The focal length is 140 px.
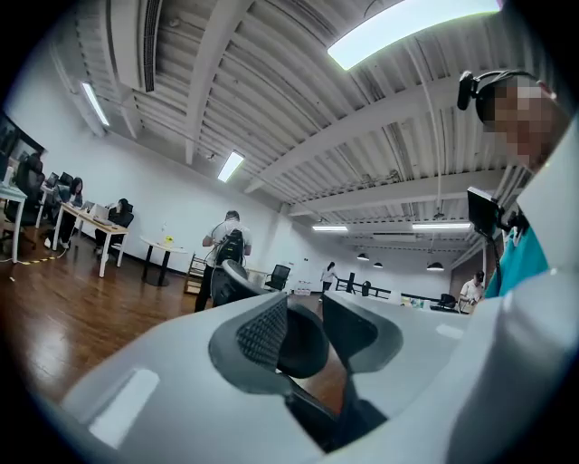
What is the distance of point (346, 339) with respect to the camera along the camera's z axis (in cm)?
7.7
